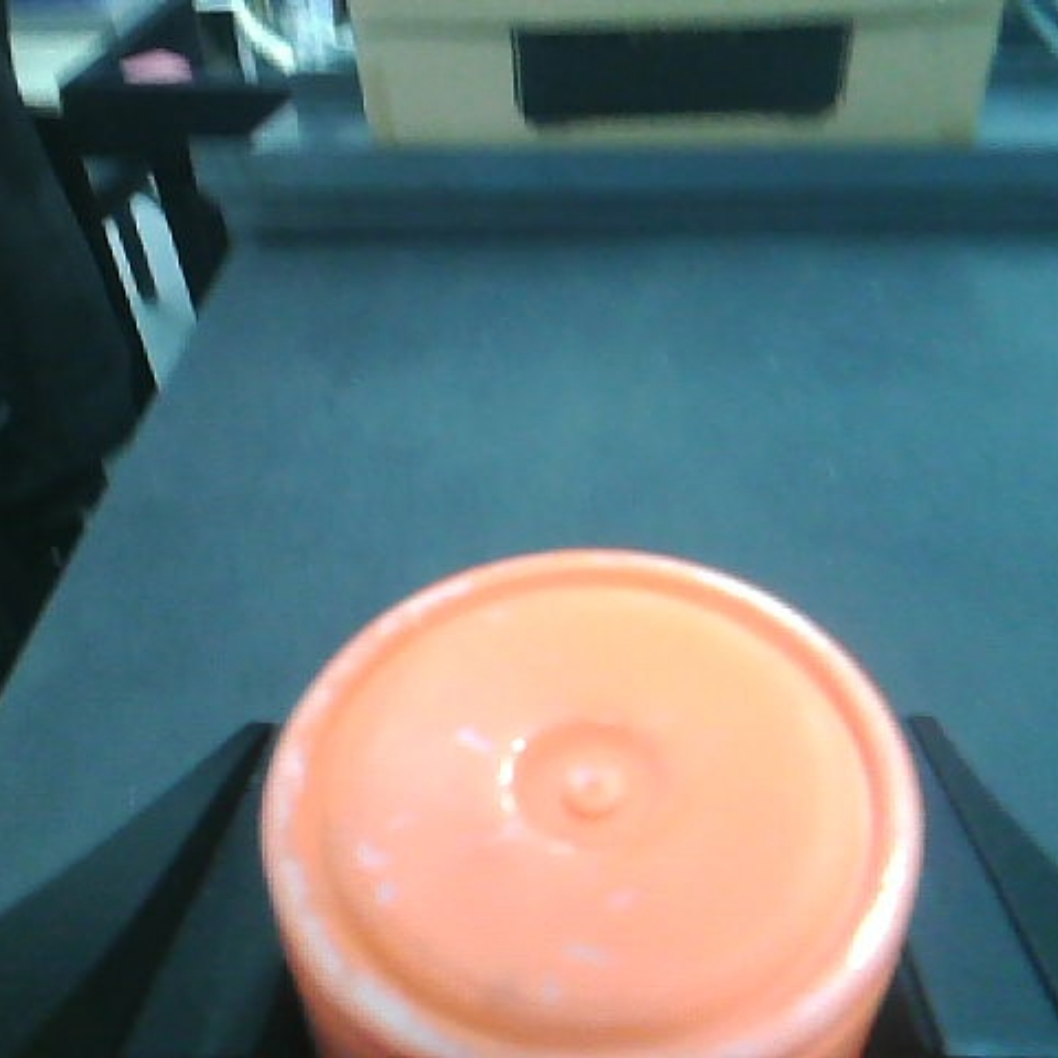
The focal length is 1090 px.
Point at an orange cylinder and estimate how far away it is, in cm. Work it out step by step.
Pixel: (594, 805)
Edge pixels: (265, 804), (918, 804)
Size in pixels = 918 − 265 = 653 px
True size ≈ 5.0 cm
Depth = focal length × true size ÷ size in pixels = 1090 × 5.0 ÷ 653 = 8.3 cm
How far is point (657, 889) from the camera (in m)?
0.08
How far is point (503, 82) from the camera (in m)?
0.76
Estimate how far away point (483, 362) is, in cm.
74.1
